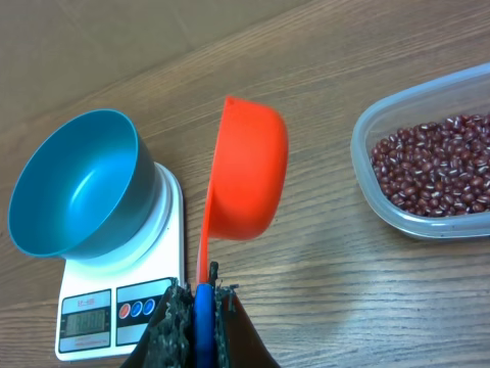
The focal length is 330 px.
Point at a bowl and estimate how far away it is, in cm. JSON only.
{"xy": [83, 194], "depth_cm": 40.6}
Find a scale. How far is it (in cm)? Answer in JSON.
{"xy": [116, 282], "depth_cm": 34.6}
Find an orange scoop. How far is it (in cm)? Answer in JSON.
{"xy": [250, 154], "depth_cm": 12.5}
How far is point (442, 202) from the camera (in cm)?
23.2
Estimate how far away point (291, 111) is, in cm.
38.9
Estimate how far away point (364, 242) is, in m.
0.286
